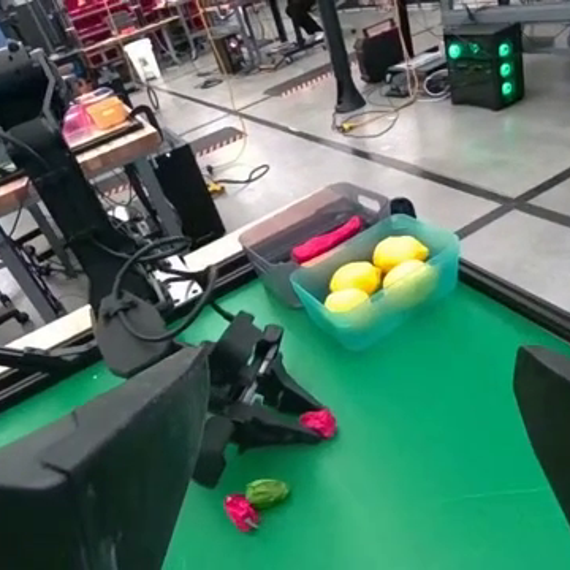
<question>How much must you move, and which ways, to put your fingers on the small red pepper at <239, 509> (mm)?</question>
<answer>The small red pepper at <239, 509> is 72 millimeters to the left, 291 millimeters down and 260 millimeters forward.</answer>
